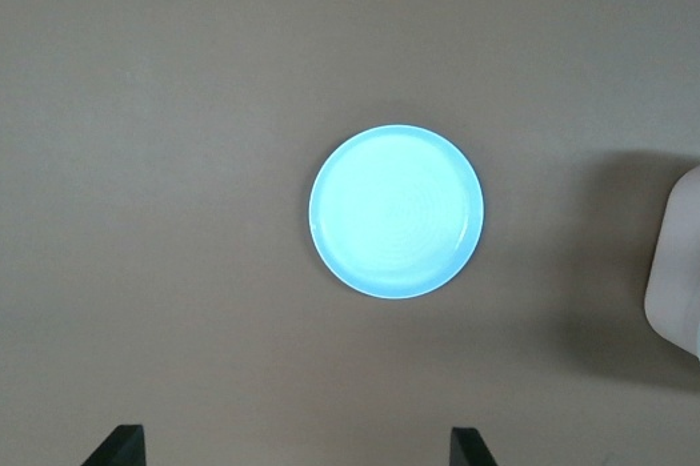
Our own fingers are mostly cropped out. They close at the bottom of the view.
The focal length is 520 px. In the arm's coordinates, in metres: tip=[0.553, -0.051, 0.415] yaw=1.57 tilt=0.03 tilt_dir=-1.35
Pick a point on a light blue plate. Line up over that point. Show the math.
Light blue plate: at (398, 195)
Spot straight below the gripper: (330, 281)
Error right in the image: about 0.075 m
Error up in the image: about 0.095 m
Image right, in the arm's axes = (cos(yaw), sin(yaw)) = (cos(1.57), sin(1.57)) = (0.001, 1.000)
Image up, in the arm's axes = (-sin(yaw), cos(yaw)) = (-1.000, 0.001)
Move = error right * image right + error up * image up = 0.075 * (0.001, 1.000) + 0.095 * (-1.000, 0.001) = (-0.095, 0.075) m
Target = tip + move = (0.553, -0.051) + (-0.095, 0.075) = (0.458, 0.024) m
Distance to move = sqrt((-0.095)^2 + 0.075^2) = 0.121 m
Lined up before moving (within 0.02 m)? 0.121 >= 0.02, so no
